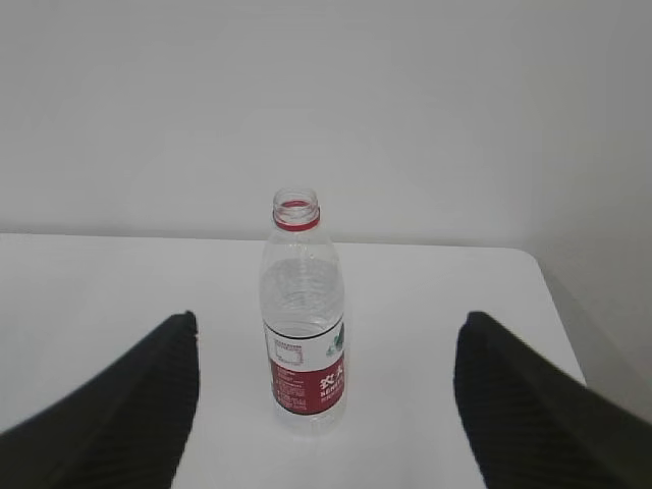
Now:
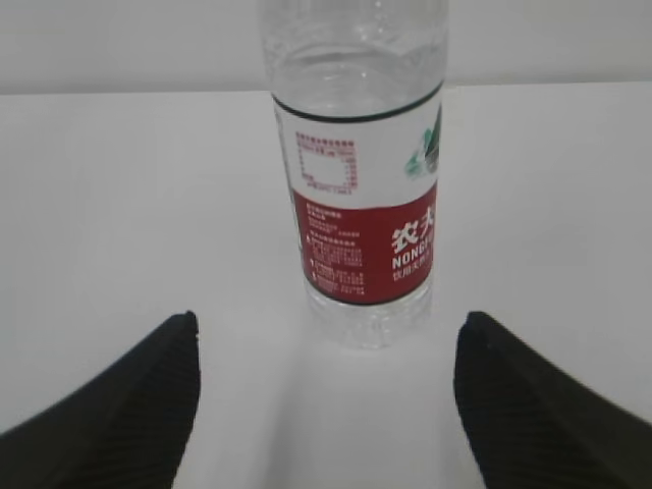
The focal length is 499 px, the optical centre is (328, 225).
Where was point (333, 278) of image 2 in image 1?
[289, 401]
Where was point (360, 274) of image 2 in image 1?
[303, 400]
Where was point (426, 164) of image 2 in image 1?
[336, 349]
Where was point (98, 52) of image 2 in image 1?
[118, 207]
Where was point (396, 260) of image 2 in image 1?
[322, 392]
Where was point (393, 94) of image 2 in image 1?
[319, 327]
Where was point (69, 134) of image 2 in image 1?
[98, 271]
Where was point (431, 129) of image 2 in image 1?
[338, 335]
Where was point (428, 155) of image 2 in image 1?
[337, 345]
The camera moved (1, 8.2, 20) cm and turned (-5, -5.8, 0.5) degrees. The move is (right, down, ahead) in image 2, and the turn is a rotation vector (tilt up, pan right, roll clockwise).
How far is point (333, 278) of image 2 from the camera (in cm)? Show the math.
Match in image 1: (289, 401)
Lens distortion: small
Without the rotation = (289, 401) rotated by (5, 5.8, -0.5) degrees = (341, 353)
Shift in y = 353 − 278 = 75 px
Pixels from centre = 353 − 225 = 128 px
Depth = (focal length × move down − pixels from centre × move ahead) / shift = (499 × 8.2 − 128 × 20) / 75 = (4091.8 − 2560) / 75 = 1531.8 / 75 = 20.4 cm
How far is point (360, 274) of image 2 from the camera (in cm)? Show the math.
Match in image 1: (303, 400)
Lens distortion: small
Without the rotation = (303, 400) rotated by (5, 5.8, -0.5) degrees = (355, 352)
Shift in y = 352 − 274 = 78 px
Pixels from centre = 352 − 225 = 127 px
Depth = (focal length × move down − pixels from centre × move ahead) / shift = (499 × 8.2 − 127 × 20) / 78 = (4091.8 − 2540) / 78 = 1551.8 / 78 = 19.9 cm
